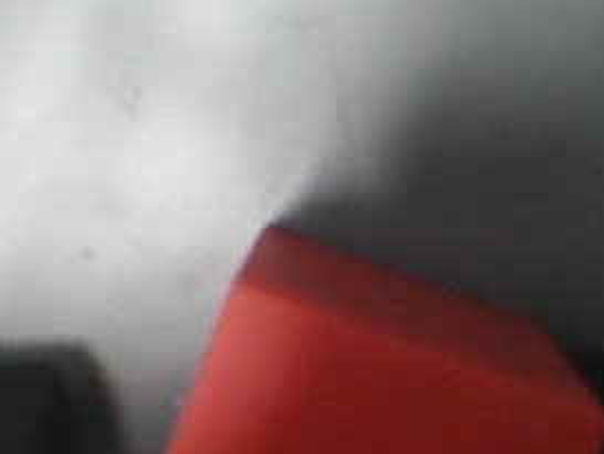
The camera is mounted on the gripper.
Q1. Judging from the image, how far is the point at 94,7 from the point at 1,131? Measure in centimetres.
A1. 1.8 centimetres.

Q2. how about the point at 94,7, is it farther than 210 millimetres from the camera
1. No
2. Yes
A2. 1

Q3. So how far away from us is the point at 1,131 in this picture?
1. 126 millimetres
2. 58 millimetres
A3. 1

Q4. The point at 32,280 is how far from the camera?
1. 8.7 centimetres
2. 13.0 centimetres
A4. 2

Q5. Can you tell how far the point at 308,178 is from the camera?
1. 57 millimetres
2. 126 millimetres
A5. 2

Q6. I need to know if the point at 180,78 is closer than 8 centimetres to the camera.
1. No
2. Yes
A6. 1

